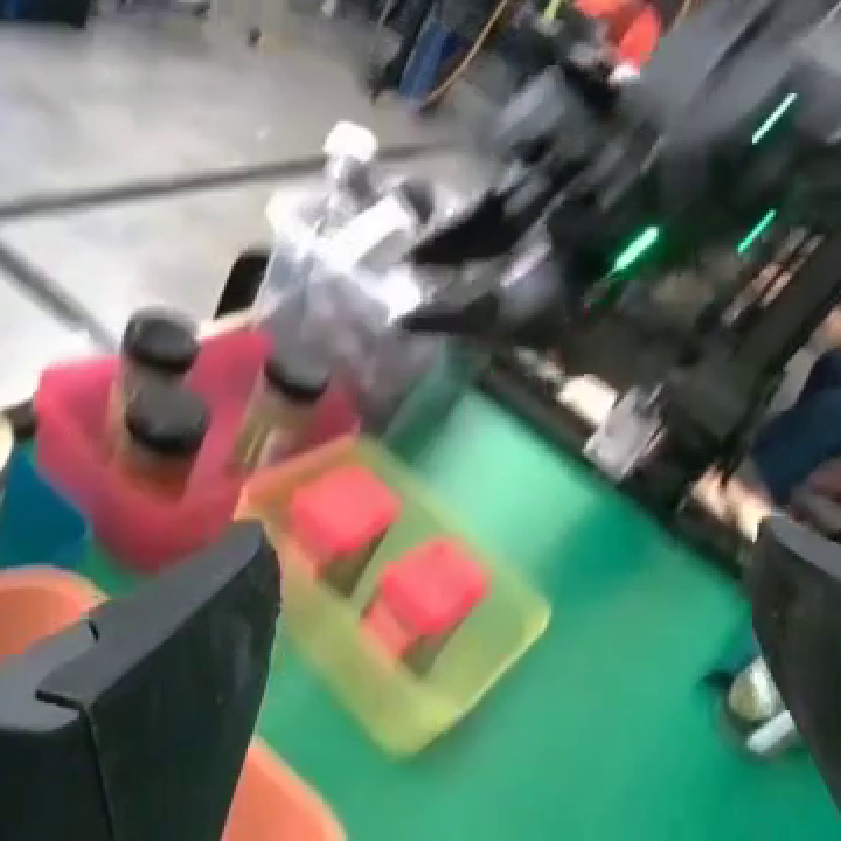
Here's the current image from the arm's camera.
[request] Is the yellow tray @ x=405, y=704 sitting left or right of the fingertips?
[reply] Looks like left.
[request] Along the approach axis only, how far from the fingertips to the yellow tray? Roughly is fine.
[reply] Something like 0.25m.
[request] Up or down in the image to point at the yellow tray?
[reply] It's down.
